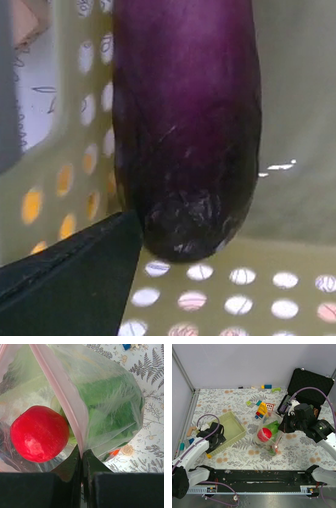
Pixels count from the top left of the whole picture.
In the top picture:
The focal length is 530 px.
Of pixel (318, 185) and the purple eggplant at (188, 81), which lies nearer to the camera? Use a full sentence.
Of pixel (318, 185) and the purple eggplant at (188, 81), the one in front from the camera's view is the purple eggplant at (188, 81).
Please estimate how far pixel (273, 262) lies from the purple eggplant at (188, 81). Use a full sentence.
As the crow flies, pixel (273, 262) to the purple eggplant at (188, 81) is 77 millimeters.
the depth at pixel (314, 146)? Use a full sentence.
The distance from the camera to pixel (314, 146) is 182 millimeters.
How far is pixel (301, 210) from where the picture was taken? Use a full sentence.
Pixel (301, 210) is at a depth of 192 millimeters.
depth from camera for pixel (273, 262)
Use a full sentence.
Relative to the camera, pixel (273, 262) sits at a depth of 185 millimeters.
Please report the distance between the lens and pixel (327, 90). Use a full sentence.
Measured from the camera, pixel (327, 90) is 174 millimeters away.
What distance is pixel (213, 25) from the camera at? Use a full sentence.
The distance between the camera and pixel (213, 25) comes out to 140 millimeters.
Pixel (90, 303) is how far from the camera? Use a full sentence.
The depth at pixel (90, 303) is 123 millimeters.
